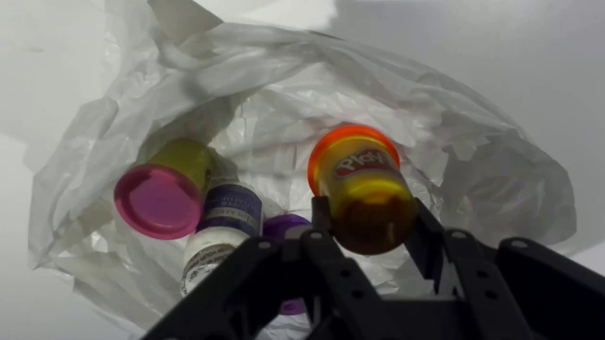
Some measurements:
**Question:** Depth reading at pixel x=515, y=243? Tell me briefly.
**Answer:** 11.9cm.

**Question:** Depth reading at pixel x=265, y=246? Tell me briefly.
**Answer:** 11.7cm.

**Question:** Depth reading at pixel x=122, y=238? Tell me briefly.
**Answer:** 23.8cm.

